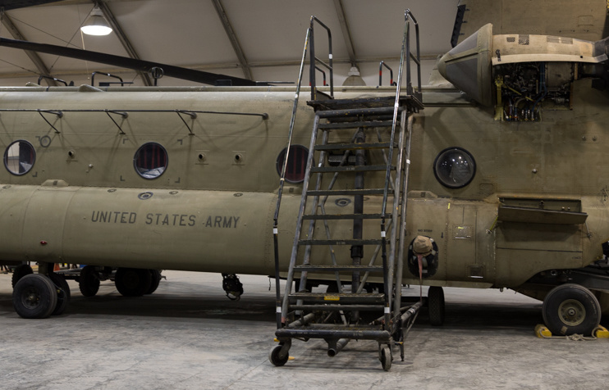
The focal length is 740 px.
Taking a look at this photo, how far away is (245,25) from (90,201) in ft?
39.5

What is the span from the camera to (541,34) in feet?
31.6

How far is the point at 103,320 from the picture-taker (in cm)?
1047

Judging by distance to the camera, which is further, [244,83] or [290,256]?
[244,83]

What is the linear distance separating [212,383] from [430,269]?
11.9ft

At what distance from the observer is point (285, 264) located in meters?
9.82

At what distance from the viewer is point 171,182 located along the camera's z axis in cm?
1063

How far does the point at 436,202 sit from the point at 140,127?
4430 mm

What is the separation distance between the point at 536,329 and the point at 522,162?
2.09 m

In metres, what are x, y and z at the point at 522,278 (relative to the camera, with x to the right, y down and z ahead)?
(2.63, 0.99, 9.27)

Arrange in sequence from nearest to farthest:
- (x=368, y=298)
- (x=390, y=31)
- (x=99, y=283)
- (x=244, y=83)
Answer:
(x=368, y=298) → (x=244, y=83) → (x=99, y=283) → (x=390, y=31)

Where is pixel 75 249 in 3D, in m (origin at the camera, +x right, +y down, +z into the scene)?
(-3.24, 0.77, 10.36)

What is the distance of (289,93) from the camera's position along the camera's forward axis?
10640 millimetres

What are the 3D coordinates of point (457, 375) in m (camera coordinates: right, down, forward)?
(1.42, 1.67, 7.18)

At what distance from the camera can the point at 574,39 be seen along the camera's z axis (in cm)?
945

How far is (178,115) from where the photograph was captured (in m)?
10.7

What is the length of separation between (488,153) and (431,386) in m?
3.90

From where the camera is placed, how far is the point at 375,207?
964 centimetres

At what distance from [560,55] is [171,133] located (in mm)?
5394

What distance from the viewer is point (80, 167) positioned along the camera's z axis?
10.9m

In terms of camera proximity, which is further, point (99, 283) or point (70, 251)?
point (99, 283)

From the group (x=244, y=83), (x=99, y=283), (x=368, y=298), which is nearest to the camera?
(x=368, y=298)
